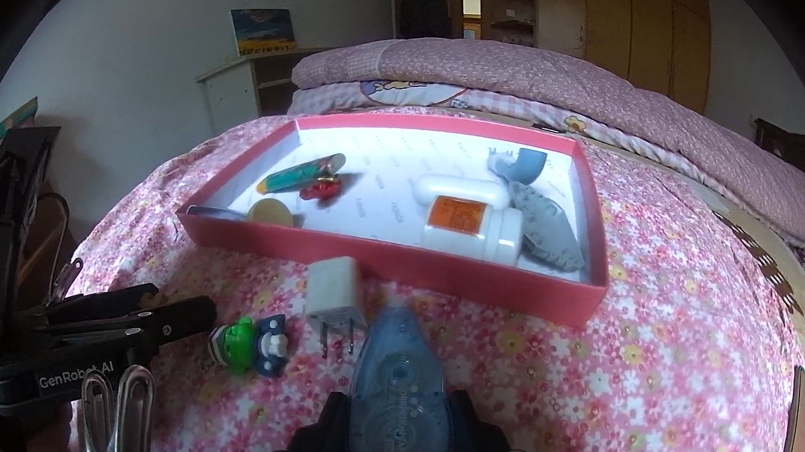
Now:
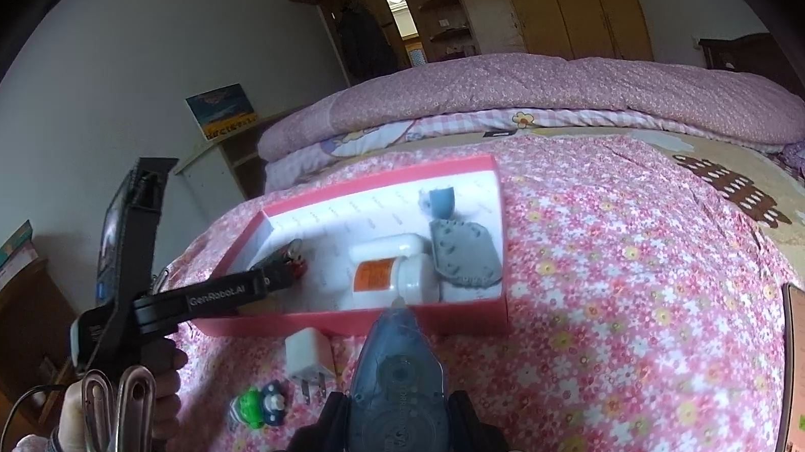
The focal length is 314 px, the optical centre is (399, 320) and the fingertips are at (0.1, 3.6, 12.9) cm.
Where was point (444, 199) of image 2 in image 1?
[533, 162]
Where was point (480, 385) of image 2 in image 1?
[550, 382]
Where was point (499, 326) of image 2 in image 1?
[579, 318]
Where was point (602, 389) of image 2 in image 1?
[664, 416]
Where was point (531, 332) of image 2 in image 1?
[604, 335]
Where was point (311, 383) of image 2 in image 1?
[332, 330]
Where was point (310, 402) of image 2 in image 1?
[327, 355]
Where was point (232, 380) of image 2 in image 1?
[217, 304]
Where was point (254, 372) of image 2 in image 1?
[248, 299]
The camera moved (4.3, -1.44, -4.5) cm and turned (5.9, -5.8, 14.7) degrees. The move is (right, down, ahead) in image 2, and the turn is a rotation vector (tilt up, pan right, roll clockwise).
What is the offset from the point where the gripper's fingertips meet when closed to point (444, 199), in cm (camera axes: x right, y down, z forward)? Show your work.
Match in image 1: (533, 162)
Lens distortion: too large to triangulate
Estimated depth ≈ 21.0 cm
Right of the camera ≈ 3.2 cm
Down from the camera ≈ -8.6 cm
Offset = (right, down, depth) − fingertips = (3.2, -8.6, 21.0) − (0.1, 3.6, 12.9) = (3.1, -12.2, 8.1) cm
Between the fingers? no
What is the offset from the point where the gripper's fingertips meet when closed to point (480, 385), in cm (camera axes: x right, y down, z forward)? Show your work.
Match in image 1: (550, 382)
Lens distortion: too large to triangulate
Estimated depth ≈ 16.1 cm
Right of the camera ≈ 4.3 cm
Down from the camera ≈ 3.5 cm
Offset = (right, down, depth) − fingertips = (4.3, 3.5, 16.1) − (0.1, 3.6, 12.9) = (4.2, -0.1, 3.2) cm
Between the fingers? no
